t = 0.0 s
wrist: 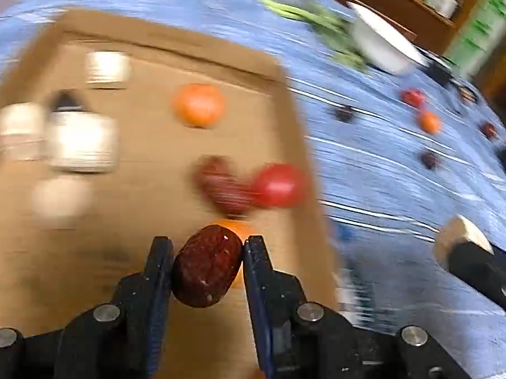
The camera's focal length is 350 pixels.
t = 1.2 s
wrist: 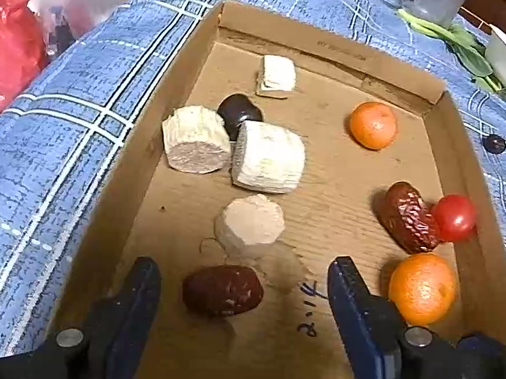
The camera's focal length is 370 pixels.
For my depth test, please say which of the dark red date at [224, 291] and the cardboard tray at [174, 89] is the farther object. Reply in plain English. The cardboard tray is deeper.
